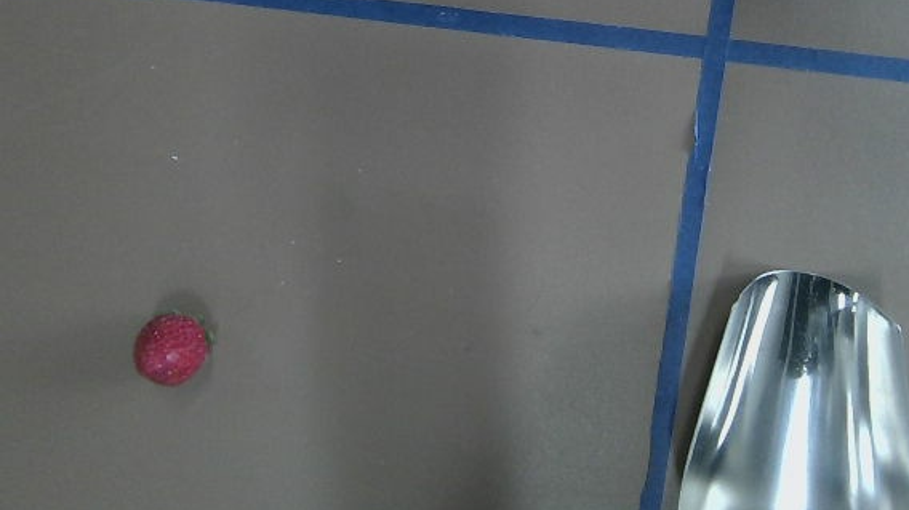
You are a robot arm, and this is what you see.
From the camera's perspective, is 'to the left of the strawberry near [172, 342]' a wrong description of where the metal scoop near [802, 450] is? yes
If this photo were rotated a quarter turn anticlockwise, which part would the metal scoop near [802, 450] end up in, bottom or top? top
